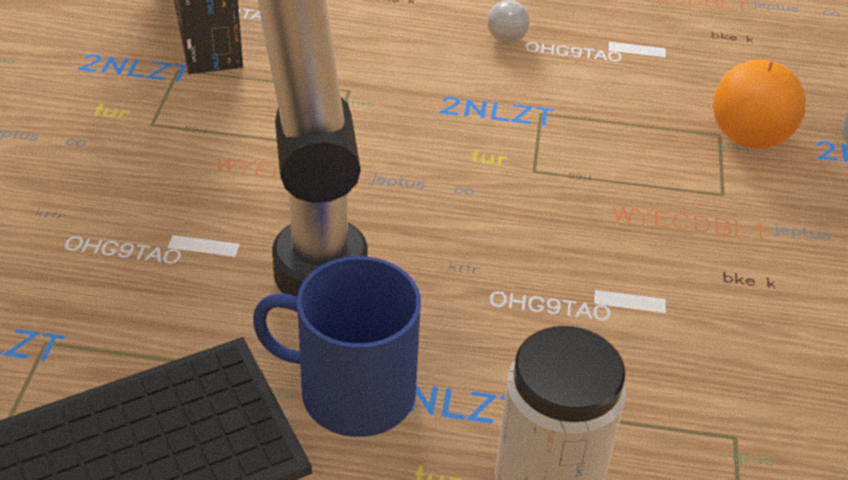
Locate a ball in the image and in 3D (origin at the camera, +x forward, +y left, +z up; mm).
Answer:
(508, 21), at (1192, -83, 215)

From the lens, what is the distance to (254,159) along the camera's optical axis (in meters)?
1.081

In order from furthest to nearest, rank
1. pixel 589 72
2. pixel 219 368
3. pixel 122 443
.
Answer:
pixel 589 72 > pixel 219 368 > pixel 122 443

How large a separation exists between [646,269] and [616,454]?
7.56 inches

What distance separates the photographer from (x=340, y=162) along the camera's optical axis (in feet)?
2.818

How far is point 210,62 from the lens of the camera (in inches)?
45.73

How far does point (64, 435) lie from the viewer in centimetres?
83.9

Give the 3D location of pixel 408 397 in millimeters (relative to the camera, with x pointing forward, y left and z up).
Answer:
(870, 11, -113)

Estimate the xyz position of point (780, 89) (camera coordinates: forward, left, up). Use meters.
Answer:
(1.068, -0.314, 0.133)

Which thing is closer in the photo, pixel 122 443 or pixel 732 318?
pixel 122 443

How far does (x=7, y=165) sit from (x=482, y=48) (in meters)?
0.468

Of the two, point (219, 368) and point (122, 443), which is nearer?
point (122, 443)

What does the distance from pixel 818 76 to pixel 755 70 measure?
157 mm

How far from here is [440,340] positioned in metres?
0.937

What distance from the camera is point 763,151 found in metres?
1.117

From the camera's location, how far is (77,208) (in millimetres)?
1027

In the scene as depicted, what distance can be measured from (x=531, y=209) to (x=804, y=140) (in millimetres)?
283

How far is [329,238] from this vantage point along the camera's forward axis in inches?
36.36
